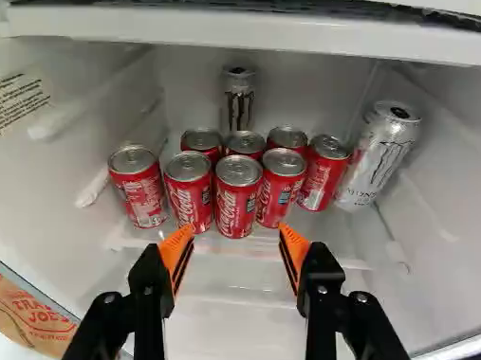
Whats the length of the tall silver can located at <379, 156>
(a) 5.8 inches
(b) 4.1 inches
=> a
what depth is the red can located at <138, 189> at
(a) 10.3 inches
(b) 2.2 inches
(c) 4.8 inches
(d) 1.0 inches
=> a
